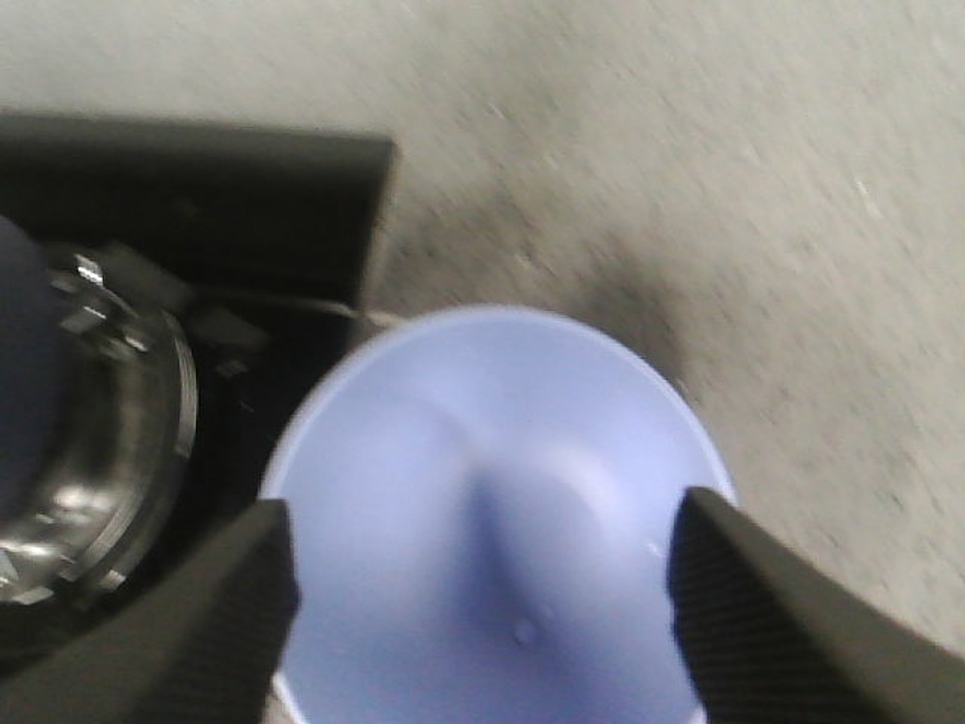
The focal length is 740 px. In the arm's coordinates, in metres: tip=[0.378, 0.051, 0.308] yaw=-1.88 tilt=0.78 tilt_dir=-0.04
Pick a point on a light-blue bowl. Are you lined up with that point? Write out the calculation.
Light-blue bowl: pixel (484, 475)
Spot straight below the gripper: (607, 601)
Gap right in the picture ≈ -0.042 m
Gap up in the picture ≈ 0.047 m
Picture right, in the arm's axes = (cos(yaw), sin(yaw)) = (cos(-1.88), sin(-1.88)) = (-0.304, -0.953)
Picture up, in the arm's axes = (-sin(yaw), cos(yaw)) = (0.953, -0.304)
Move = gap right × picture right + gap up × picture up = -0.042 × (-0.304, -0.953) + 0.047 × (0.953, -0.304) = (0.058, 0.026) m
New position = tip + move = (0.378, 0.051) + (0.058, 0.026) = (0.436, 0.077) m
Distance to move = √(0.058² + 0.026²) = 0.064 m
Lined up (within 0.02 m)? 0.064 ≥ 0.02, so no
